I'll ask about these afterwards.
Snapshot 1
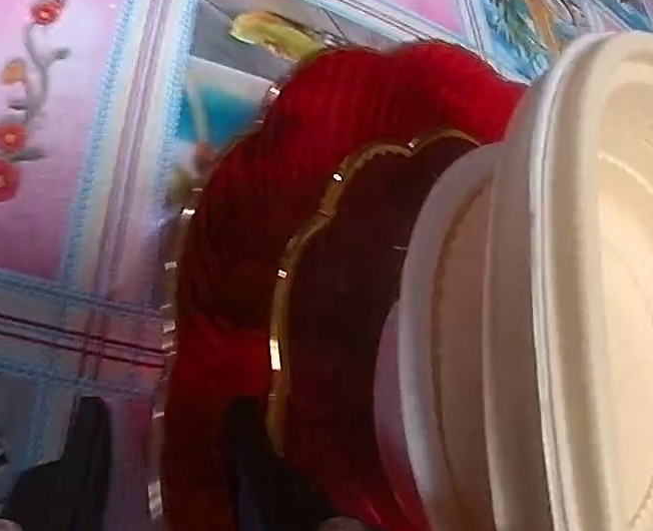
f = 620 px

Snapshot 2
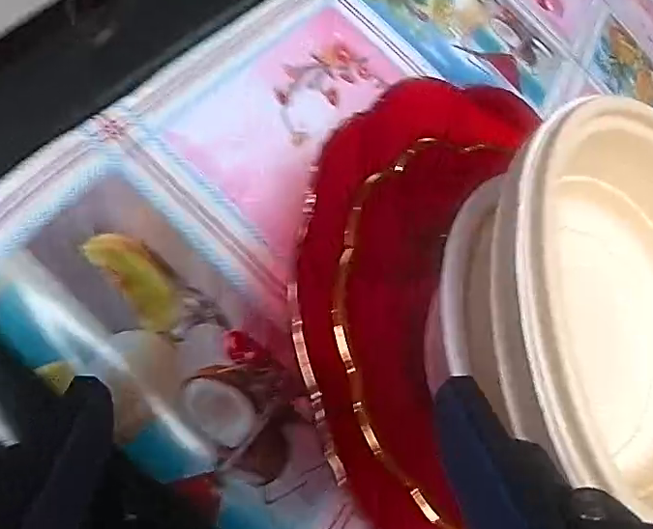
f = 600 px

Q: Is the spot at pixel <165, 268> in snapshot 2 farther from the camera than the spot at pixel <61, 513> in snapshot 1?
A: Yes.
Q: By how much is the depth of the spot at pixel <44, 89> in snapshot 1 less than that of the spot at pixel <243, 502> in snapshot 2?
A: 2.4 cm.
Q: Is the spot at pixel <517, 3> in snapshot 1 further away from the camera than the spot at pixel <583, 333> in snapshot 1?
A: Yes.
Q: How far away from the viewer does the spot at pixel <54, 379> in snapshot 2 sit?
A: Roughly 15.9 cm.
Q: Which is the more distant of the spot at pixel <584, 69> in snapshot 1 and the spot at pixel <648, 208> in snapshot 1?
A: The spot at pixel <648, 208> in snapshot 1.
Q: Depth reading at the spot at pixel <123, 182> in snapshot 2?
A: Roughly 19.0 cm.
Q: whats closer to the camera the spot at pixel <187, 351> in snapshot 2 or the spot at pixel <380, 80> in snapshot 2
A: The spot at pixel <187, 351> in snapshot 2.
